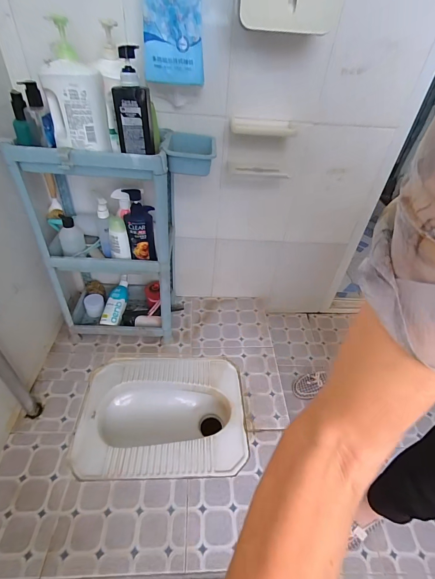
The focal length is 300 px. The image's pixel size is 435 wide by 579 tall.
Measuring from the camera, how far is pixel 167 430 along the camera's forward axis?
3.282 feet

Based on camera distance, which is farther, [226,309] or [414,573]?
[226,309]

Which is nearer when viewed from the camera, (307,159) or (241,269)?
(307,159)

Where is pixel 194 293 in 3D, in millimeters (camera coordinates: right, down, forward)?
(-97, 16, 1291)

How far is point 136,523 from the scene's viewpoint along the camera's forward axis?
71.0cm

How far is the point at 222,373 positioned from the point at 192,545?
46.3cm

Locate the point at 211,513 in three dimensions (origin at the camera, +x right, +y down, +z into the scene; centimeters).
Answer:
(-1.4, 54.5, 73.1)

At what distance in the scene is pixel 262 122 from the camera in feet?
2.796

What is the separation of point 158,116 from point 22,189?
40.9 centimetres

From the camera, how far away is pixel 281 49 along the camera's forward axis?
748 mm

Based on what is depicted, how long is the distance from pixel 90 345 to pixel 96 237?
0.393 m

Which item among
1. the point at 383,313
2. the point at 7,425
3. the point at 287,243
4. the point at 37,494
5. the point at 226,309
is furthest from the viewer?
the point at 226,309

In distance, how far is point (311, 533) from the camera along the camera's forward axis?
211 mm

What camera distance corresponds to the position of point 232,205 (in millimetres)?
1044

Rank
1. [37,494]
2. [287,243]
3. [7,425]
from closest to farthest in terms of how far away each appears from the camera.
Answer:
1. [37,494]
2. [7,425]
3. [287,243]

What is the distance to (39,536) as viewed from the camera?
689 millimetres

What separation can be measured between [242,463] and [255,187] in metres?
0.830

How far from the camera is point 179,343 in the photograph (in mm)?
1120

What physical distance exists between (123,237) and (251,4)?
594mm

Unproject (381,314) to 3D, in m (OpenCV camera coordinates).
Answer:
(0.094, 0.014, 0.173)

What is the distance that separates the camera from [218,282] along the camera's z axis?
126.6cm

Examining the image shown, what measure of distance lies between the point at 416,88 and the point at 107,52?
2.674 feet

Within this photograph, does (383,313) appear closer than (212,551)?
Yes
